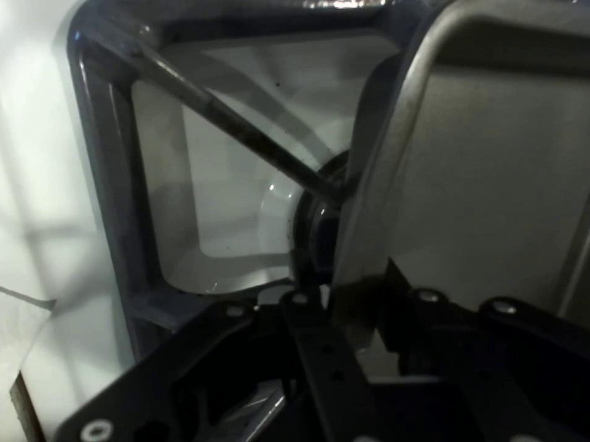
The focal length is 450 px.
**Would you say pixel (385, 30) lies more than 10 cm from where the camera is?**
Yes.

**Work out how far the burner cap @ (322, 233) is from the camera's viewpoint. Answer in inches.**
Around 8.8 in.

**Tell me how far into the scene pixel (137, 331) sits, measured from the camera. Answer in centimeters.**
Around 18.9 cm.

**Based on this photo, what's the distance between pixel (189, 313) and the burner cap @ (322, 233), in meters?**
Around 0.079 m.

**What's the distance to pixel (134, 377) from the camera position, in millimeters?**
Around 93 mm.

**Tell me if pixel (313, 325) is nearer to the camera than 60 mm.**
No.

